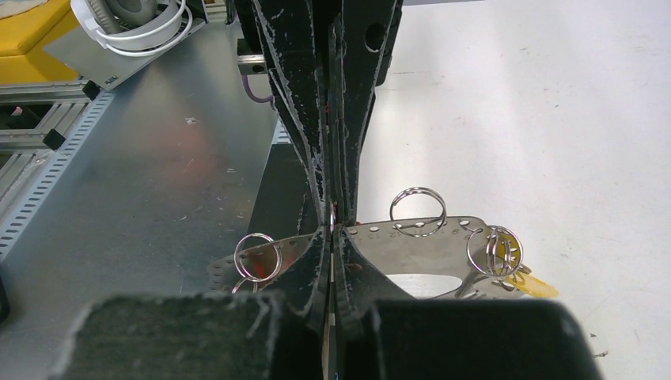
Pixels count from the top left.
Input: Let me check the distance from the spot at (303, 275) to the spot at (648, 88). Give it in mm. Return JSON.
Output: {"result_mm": 598}
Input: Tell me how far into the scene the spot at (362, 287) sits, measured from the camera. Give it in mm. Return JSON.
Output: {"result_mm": 81}
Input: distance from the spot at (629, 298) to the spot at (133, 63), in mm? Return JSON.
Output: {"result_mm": 799}
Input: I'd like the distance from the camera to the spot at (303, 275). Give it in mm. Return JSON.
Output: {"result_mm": 90}
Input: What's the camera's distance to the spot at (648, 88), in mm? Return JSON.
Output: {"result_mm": 464}
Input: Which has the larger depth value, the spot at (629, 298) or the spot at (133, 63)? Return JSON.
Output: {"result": "spot at (133, 63)"}
